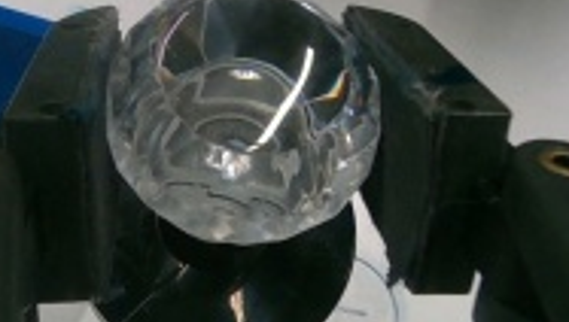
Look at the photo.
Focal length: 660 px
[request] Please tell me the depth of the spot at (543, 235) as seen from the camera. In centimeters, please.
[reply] Approximately 7.2cm.
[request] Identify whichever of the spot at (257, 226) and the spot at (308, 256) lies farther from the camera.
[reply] The spot at (308, 256) is further.
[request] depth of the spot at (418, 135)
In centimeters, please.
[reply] 8.5cm from the camera.
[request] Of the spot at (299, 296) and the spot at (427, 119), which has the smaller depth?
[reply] Pretty sure it's the spot at (427, 119).
